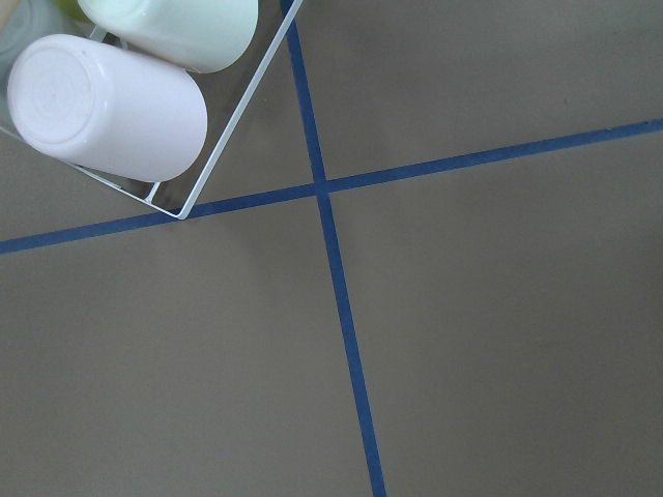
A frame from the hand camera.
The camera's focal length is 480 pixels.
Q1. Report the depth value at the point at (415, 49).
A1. Its depth is about 38.9 centimetres.

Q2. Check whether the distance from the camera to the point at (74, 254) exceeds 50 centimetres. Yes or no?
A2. No.

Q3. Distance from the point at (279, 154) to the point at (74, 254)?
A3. roughly 17.8 centimetres

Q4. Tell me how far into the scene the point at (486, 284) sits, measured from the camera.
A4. I'd say 37.5 centimetres.

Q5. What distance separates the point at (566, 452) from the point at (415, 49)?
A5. Straight line: 33.6 centimetres.

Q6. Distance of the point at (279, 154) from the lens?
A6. Maybe 38.3 centimetres.

